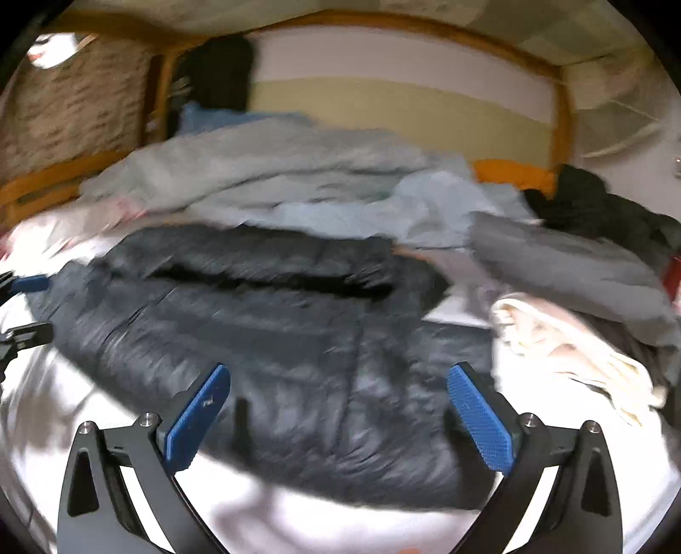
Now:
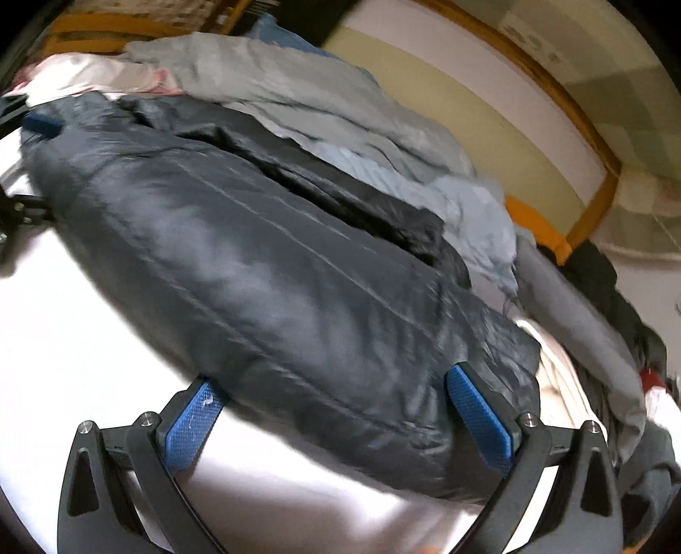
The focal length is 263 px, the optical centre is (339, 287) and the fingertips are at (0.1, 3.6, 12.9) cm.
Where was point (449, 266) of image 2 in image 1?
[410, 283]
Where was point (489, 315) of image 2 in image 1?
[426, 332]
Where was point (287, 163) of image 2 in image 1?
[234, 265]
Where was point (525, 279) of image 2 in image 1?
[486, 259]
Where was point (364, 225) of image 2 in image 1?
[315, 285]
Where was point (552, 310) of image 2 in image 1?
[525, 276]
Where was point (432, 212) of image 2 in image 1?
[379, 237]
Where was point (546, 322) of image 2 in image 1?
[528, 289]
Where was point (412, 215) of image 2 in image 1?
[364, 247]
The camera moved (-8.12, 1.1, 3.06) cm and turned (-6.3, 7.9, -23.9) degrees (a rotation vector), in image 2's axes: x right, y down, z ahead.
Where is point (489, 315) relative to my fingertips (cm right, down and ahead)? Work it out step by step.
In image 1: (426, 332)
Lens distortion: too large to triangulate
Depth by eye ≈ 14.9 cm
Right of the camera ≈ 9.7 cm
Down from the camera ≈ 1.8 cm
From the fingertips = (right, down, depth) - fingertips = (9.7, 1.8, 14.9) - (0.1, 3.6, 12.9) = (9.6, -1.8, 2.0) cm
Is that point where the fingertips would close? no
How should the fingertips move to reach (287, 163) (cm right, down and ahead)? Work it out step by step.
In image 1: (234, 265)
Lens distortion: small
With the camera's turn undone = (234, 265) rotated by (6.3, -7.9, 23.9) degrees = (213, 181)
Disparity in x = 213 - 287 = -74 px
Pixels from centre = 213 - 339 = -126 px
Depth = (focal length · move right - pixels from centre · move ahead) / disparity = (263 · (-8.12) - (-126) · 3.06) / (-74) = (-2135.56 - (-385.56)) / (-74) = -1750 / (-74) = 23.6 cm
Right of the camera ≈ -5.2 cm
Down from the camera ≈ -12.2 cm
From the fingertips = (right, down, depth) - fingertips = (-5.2, -12.2, 23.6) - (0.1, 3.6, 12.9) = (-5.3, -15.8, 10.7) cm
Is that point where the fingertips would close? no
